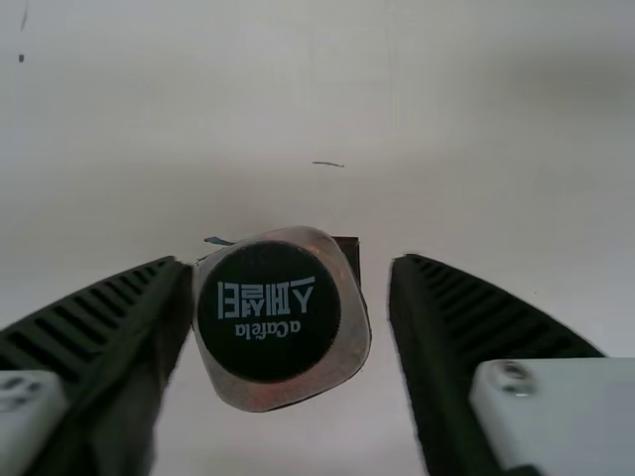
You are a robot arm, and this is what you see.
Prompt: narrower than 50 millimeters, the round black cap? (Y/N)
Response: Y

Prompt: I want to know how far the round black cap is from the camera.
Response: 103 millimeters

